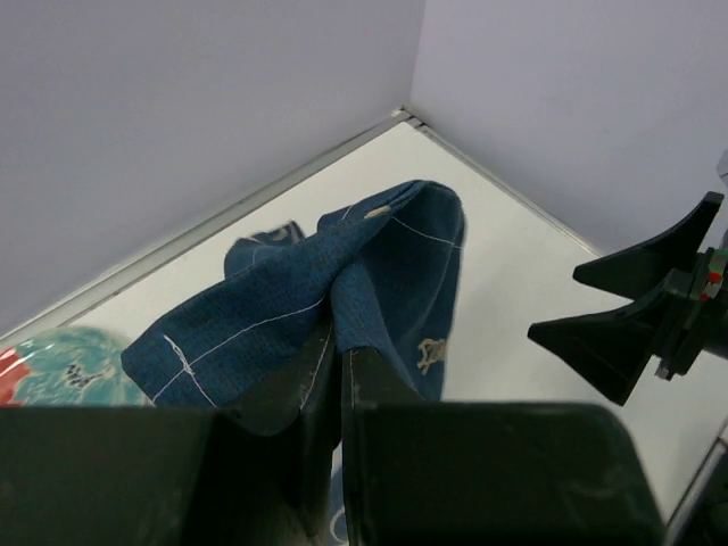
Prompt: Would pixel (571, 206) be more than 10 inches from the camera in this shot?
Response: Yes

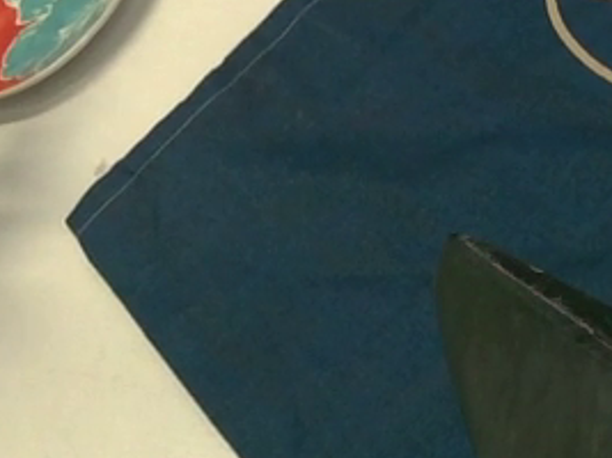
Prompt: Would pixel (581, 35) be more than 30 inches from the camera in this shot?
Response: No

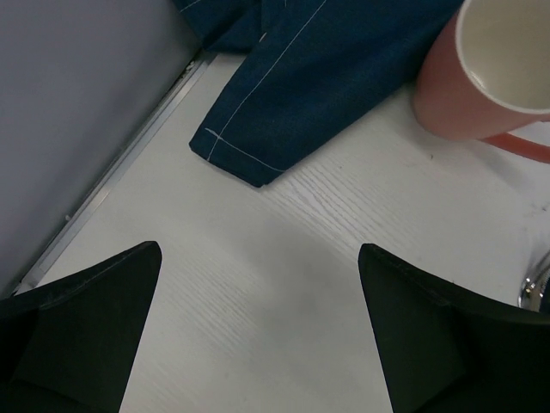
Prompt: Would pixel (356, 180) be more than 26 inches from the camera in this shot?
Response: No

